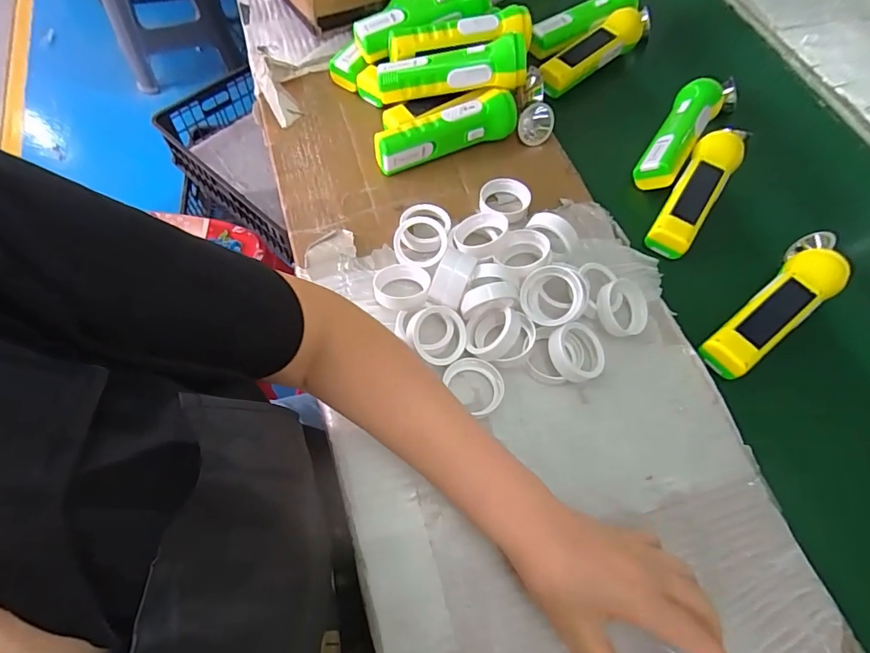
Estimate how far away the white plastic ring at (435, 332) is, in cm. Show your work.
Edges: (436, 305), (436, 366)
True size ≈ 5.6 cm
Size in the image = 366 - 305 = 61 px
Focal length ≈ 450 px
Distance from the camera = focal length × true size / size in the image = 450 × 5.6 / 61 = 41.3 cm
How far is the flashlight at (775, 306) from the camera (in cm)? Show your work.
Edges: (707, 365), (838, 251)
True size ≈ 16.0 cm
Size in the image = √((838 - 707)² + (365 - 251)²) = 174 px
Distance from the camera = focal length × true size / size in the image = 450 × 16.0 / 174 = 41.4 cm
